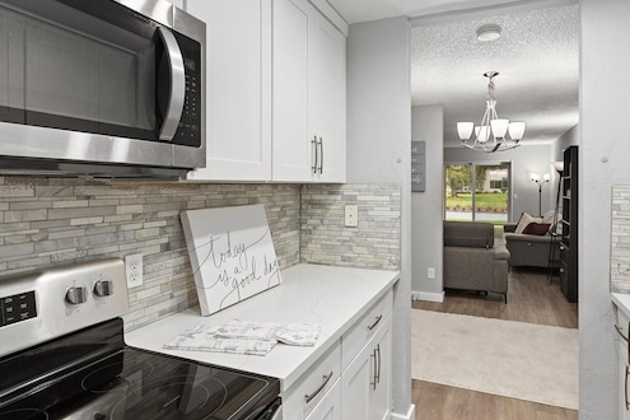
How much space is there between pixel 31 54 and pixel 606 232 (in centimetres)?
210

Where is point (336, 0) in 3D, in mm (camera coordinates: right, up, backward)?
(111, 1044, -1955)

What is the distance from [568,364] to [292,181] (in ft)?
8.86

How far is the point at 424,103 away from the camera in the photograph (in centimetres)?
488

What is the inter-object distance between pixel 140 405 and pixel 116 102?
66 cm

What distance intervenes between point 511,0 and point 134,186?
188cm

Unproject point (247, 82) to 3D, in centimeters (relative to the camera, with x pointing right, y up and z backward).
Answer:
(-23, 45, -141)

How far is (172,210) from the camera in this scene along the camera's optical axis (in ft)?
5.04

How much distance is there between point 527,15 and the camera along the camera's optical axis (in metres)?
2.30

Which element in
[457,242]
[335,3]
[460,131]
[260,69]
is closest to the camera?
[260,69]

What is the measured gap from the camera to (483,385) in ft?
9.00

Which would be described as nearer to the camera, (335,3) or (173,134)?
(173,134)

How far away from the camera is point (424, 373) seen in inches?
115

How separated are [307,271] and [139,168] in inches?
53.6

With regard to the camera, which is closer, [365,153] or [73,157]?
[73,157]

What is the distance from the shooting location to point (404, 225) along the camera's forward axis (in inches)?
85.8

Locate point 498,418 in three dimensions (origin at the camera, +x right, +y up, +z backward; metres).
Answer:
(1.09, -1.22, -2.36)

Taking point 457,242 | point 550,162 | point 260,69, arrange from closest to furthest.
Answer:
1. point 260,69
2. point 457,242
3. point 550,162

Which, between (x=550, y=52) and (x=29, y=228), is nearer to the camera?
(x=29, y=228)

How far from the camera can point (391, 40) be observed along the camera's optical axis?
7.00 ft

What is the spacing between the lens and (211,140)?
4.09ft

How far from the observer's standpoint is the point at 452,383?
2771 mm

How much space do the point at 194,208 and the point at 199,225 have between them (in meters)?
0.10
